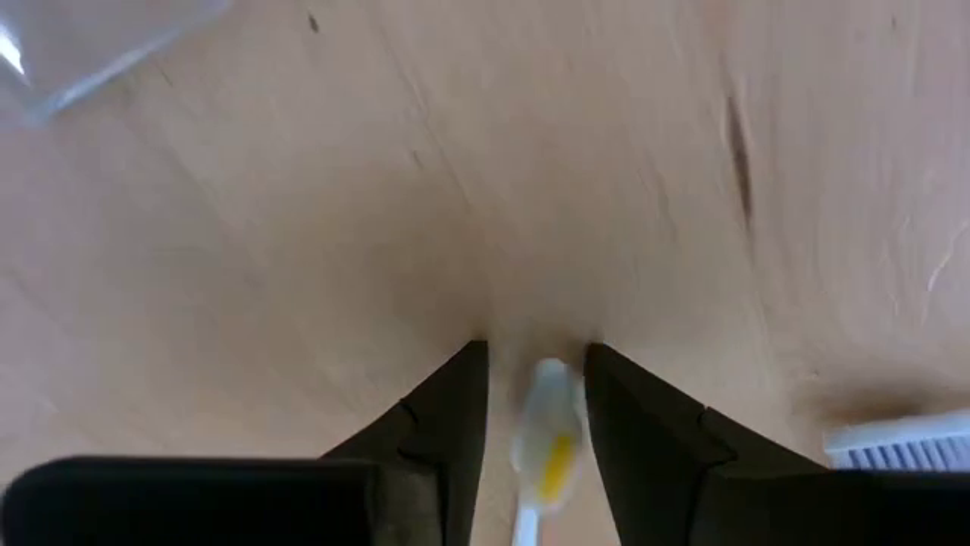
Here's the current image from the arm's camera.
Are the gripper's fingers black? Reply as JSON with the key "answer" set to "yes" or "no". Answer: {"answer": "yes"}
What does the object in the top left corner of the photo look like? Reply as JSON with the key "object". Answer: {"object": "clear, see-through item with a shiny edge"}
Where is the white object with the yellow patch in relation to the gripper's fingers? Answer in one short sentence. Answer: It is between the two gripper fingers.
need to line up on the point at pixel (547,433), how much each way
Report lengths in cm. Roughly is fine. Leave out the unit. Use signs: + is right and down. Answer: [0, 2]
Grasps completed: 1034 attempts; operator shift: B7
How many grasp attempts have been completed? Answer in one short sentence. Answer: 1034 grasp attempts have been completed.
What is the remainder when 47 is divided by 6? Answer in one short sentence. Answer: The remainder is 5.
